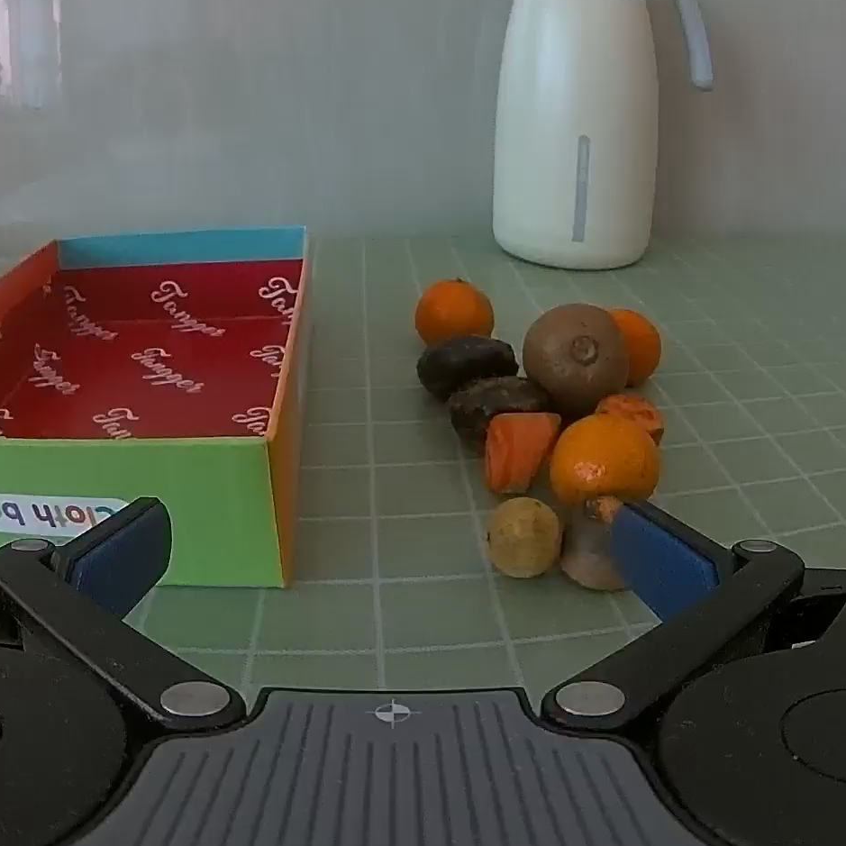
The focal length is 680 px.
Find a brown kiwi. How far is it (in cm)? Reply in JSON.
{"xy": [576, 356], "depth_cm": 26.9}
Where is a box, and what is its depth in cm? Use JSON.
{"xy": [115, 372], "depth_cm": 34.1}
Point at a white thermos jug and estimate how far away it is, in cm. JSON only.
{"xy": [576, 120], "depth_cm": 44.9}
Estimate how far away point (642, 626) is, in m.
0.182
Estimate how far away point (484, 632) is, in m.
0.186
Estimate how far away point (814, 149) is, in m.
0.578
